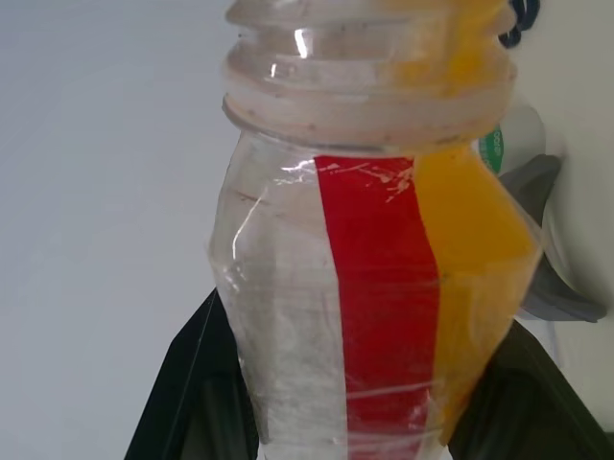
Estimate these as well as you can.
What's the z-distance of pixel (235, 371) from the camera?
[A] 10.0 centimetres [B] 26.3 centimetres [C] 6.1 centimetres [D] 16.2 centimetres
C
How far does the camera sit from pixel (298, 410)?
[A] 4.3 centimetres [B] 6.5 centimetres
B
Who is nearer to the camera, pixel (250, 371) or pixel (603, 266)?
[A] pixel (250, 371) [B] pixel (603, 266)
A
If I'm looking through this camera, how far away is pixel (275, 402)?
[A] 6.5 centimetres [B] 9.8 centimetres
A
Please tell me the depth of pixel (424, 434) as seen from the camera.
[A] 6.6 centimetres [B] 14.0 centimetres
A
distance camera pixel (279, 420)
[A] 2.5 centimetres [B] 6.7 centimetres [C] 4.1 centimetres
B
